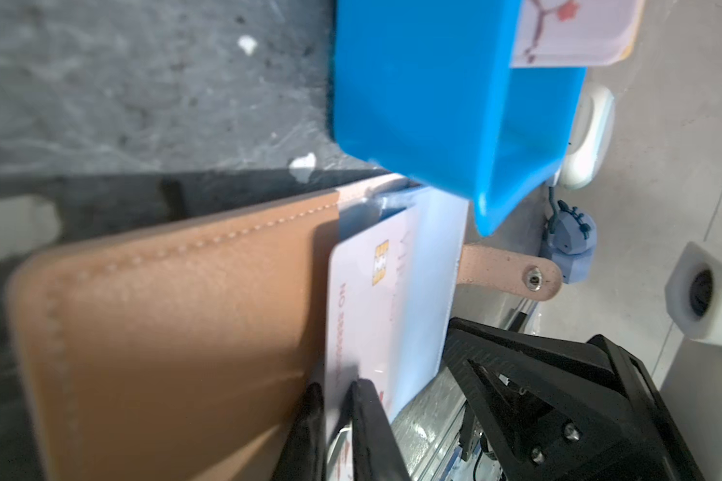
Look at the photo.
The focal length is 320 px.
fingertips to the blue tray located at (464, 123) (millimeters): 81
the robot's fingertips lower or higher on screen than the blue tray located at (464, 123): lower
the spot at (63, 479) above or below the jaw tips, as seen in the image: below
